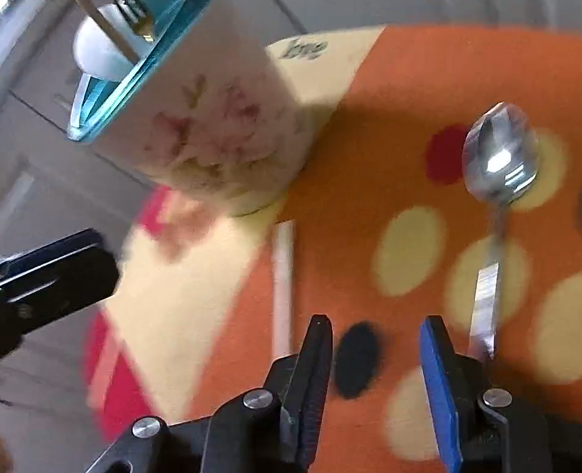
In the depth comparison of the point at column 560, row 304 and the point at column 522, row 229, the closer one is the point at column 560, row 304.
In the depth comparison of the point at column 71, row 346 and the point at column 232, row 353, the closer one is the point at column 232, row 353.
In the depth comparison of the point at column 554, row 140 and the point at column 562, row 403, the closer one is the point at column 562, row 403.
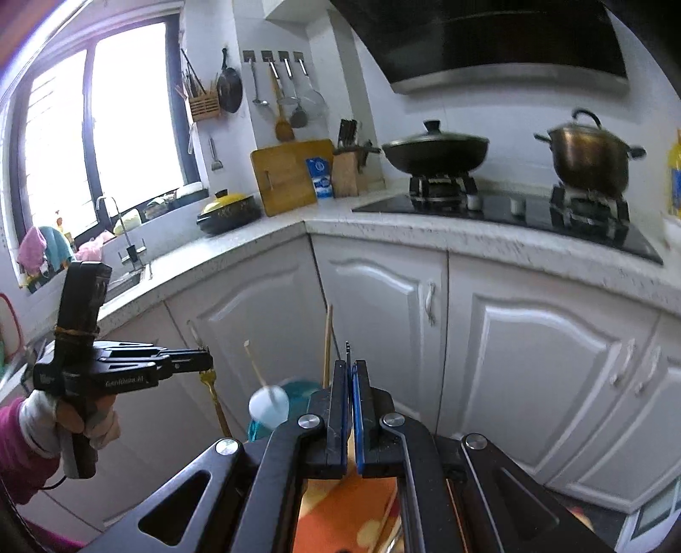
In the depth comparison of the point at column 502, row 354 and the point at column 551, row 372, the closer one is the point at column 551, row 372.
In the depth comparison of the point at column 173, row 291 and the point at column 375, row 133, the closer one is the point at column 173, row 291.
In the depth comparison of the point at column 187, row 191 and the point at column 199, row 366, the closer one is the point at column 199, row 366.
